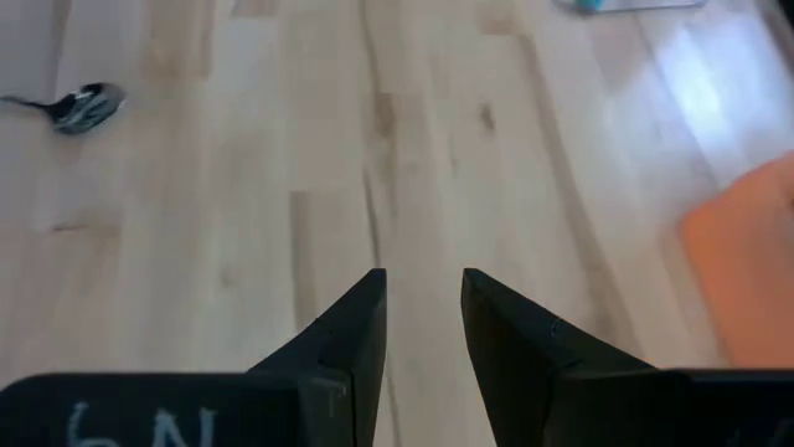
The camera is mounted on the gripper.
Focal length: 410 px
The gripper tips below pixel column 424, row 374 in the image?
No.
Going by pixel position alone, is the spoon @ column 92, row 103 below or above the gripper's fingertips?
Above.
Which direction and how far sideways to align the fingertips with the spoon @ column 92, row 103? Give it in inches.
7.3 in to the left.
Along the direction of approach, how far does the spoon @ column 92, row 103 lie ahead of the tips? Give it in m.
Roughly 0.143 m.
